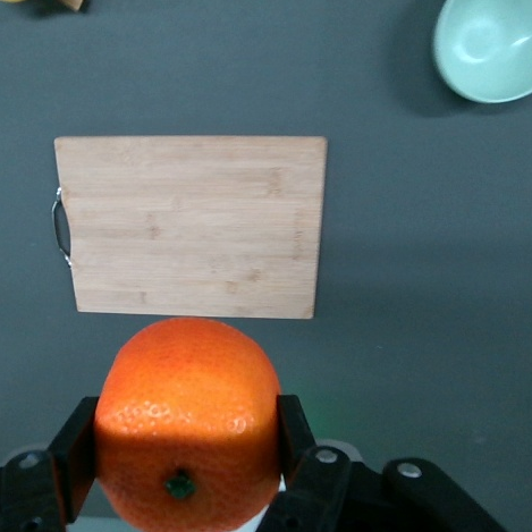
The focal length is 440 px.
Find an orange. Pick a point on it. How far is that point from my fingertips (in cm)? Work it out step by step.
Where the fingertips would meet: pixel (191, 434), depth: about 16.4 cm
Orange: pixel (186, 421), depth: about 12.8 cm
Ahead = object depth - fingertip depth = 12.8 - 16.4 = -3.6 cm
Right of the fingertips: about 0.1 cm
Down from the fingertips: about -1.7 cm
Total distance = sqrt(ahead^2 + right^2 + down^2) = sqrt((-3.6)^2 + 0.1^2 + (-1.7)^2) = 4.0 cm
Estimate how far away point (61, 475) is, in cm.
11.9
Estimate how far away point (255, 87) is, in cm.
51.2
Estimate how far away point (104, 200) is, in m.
0.560
